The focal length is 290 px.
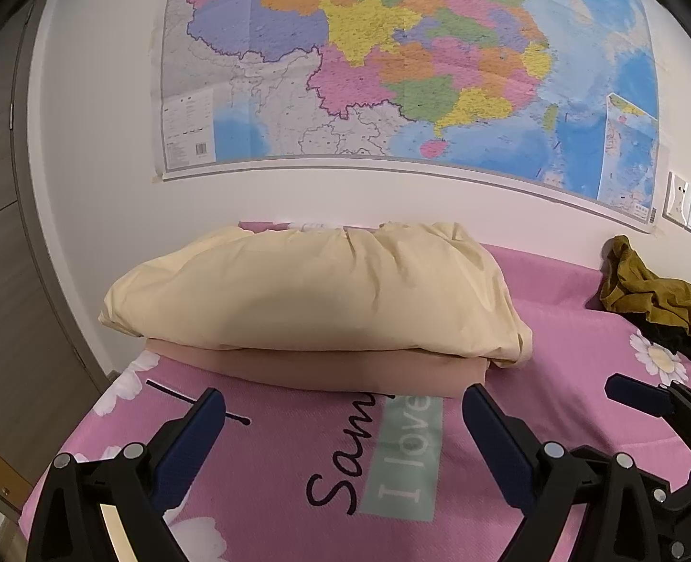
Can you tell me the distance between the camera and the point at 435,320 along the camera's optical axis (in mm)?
212

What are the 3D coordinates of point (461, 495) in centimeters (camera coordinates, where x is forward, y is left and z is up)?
(14.6, -7.9, -14.1)

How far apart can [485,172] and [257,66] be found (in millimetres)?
386

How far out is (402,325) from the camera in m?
0.206

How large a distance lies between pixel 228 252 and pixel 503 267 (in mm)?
379

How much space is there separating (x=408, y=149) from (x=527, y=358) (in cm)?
31.0

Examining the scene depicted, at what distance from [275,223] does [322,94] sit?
0.750 feet

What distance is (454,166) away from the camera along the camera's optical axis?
1.233 ft

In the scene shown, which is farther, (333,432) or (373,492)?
(333,432)

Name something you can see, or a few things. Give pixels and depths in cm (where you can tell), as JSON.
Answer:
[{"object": "map", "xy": [389, 73], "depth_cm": 33.5}, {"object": "folded cream garment", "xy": [312, 292], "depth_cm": 22.4}, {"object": "pink bed", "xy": [264, 493], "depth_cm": 14.8}, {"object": "folded beige-pink garment", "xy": [321, 371], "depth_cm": 22.0}, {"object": "crumpled mustard-brown garment", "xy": [656, 297]}]

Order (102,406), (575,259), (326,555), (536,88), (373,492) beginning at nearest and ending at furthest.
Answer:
(326,555) < (373,492) < (102,406) < (536,88) < (575,259)

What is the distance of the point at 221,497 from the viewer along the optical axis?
140mm

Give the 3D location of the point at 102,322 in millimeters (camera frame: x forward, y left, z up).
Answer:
(316, 356, -53)

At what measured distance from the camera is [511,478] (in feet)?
0.201

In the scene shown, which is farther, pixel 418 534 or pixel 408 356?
pixel 408 356

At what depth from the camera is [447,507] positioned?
5.48 inches

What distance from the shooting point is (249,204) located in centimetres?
48.2

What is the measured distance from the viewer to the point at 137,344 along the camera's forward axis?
73.1 cm
